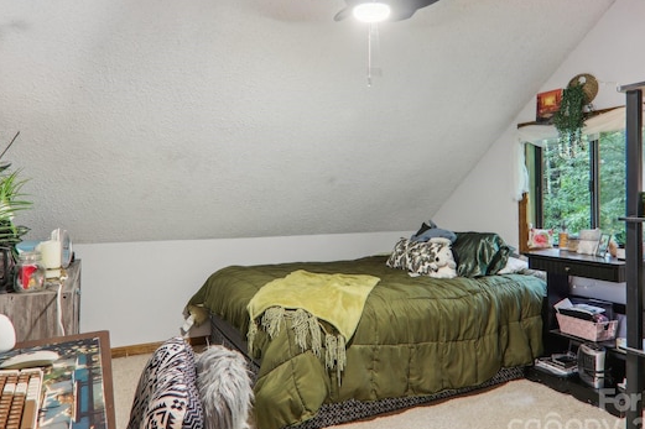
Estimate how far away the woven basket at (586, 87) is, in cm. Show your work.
Endpoints: (570, 80), (595, 98)
Real span ≈ 23.5 cm
Span in the image = √((595 − 570)² + (98 − 80)²) = 31 px
Focal length ≈ 500 px
Depth = focal length × real span / span in the image = 500 × 23.5 / 31 = 379.0 cm
